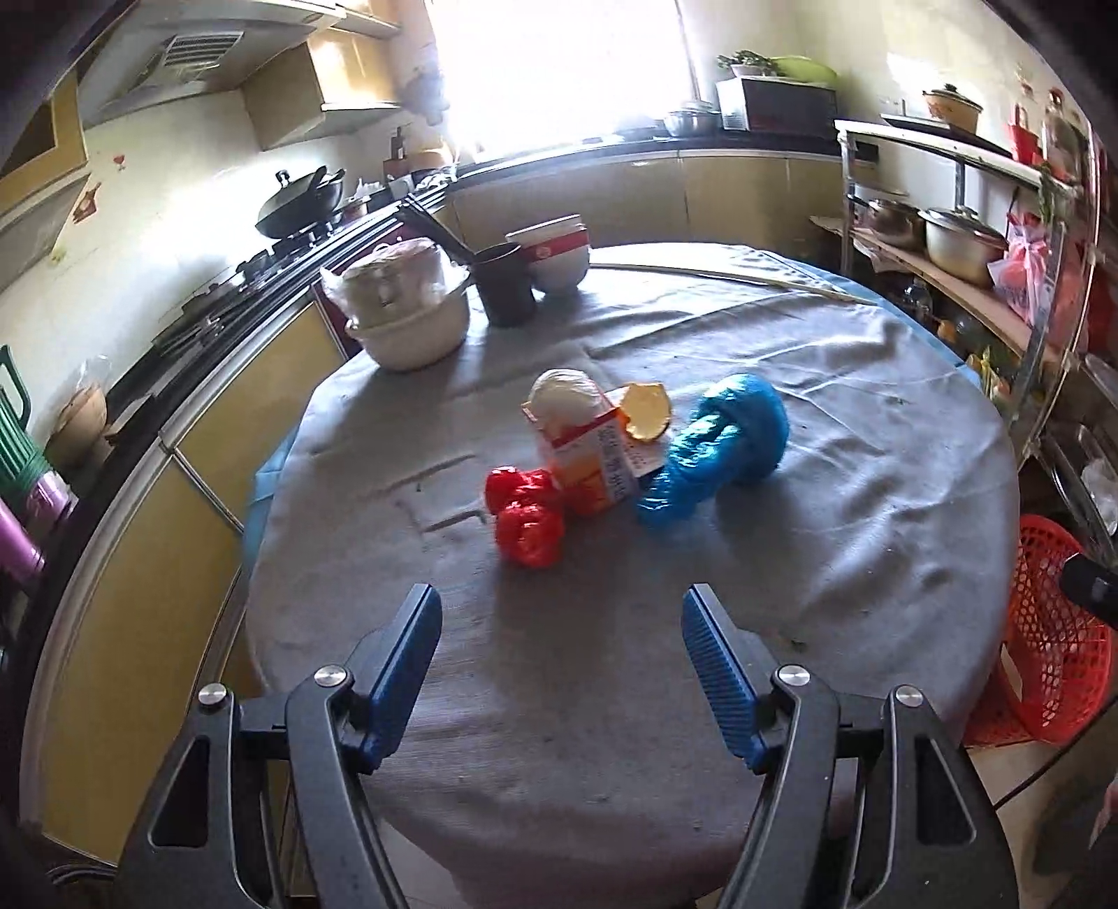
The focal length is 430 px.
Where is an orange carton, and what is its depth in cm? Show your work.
Pixel: (587, 462)
Endpoints: (546, 464), (624, 432)
Size in the image = sqrt((624 - 546)**2 + (464 - 432)**2) = 84 px
Actual size ~ 5.5 cm
Distance from the camera = focal length * actual size / size in the image = 430 * 5.5 / 84 = 28.2 cm
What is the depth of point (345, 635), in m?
0.279
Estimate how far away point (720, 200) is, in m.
1.255
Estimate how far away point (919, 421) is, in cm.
29.2
